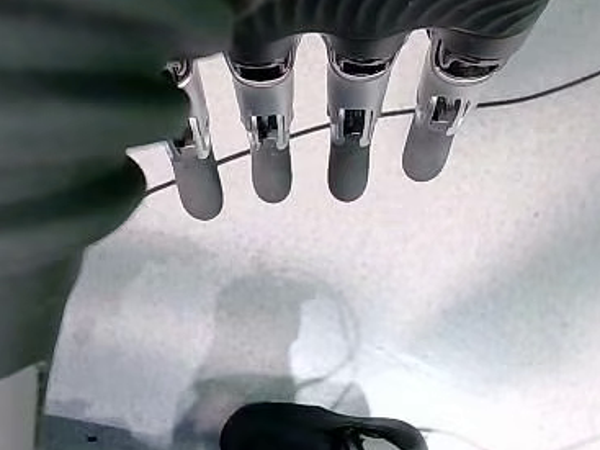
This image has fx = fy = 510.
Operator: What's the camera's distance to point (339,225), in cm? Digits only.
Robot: 55.0
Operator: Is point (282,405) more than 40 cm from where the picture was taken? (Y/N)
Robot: Y.
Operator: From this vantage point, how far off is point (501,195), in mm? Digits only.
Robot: 564
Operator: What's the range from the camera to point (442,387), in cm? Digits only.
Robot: 52.1
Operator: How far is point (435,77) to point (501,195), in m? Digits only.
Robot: 0.469
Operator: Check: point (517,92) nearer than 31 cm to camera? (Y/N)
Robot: N.
